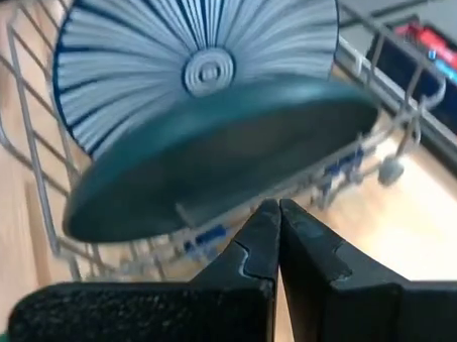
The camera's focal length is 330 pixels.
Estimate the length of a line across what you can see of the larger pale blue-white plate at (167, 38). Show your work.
True size ≈ 21.0 cm
Edge pixels: (52, 68), (330, 68)
Size in pixels = 330 - 52 = 278 px
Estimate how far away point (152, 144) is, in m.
0.145
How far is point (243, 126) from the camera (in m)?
0.152
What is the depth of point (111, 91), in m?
0.218
